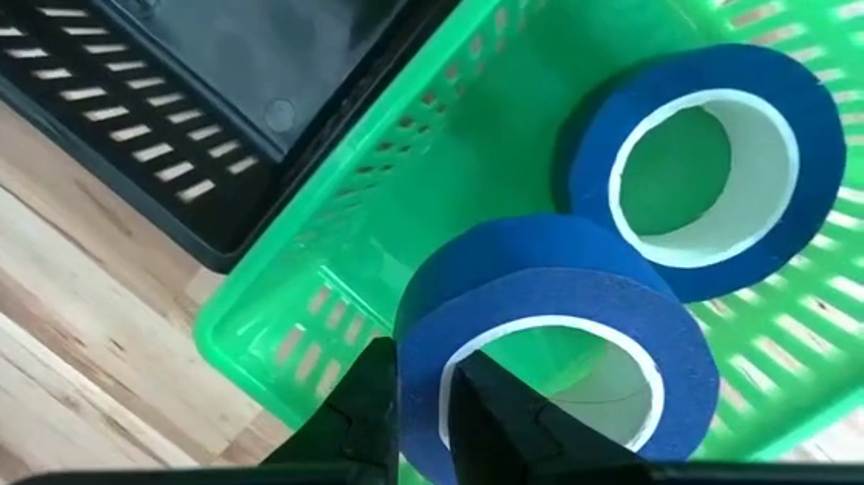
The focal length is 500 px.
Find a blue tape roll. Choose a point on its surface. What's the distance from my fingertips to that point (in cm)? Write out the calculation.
Where the fingertips would meet: at (425, 358), depth ≈ 10.9 cm
Blue tape roll: at (738, 79), depth ≈ 10.9 cm
Forward = object depth − fingertip depth = 10.9 − 10.9 = 0.0 cm
Right of the fingertips ≈ 6.9 cm
Down from the fingertips ≈ -6.1 cm
Distance = √(forward² + right² + down²) = √(0.0² + 6.9² + (-6.1)²) = 9.2 cm
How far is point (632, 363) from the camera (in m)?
0.097
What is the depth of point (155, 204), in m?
0.108
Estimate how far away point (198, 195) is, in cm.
11.8
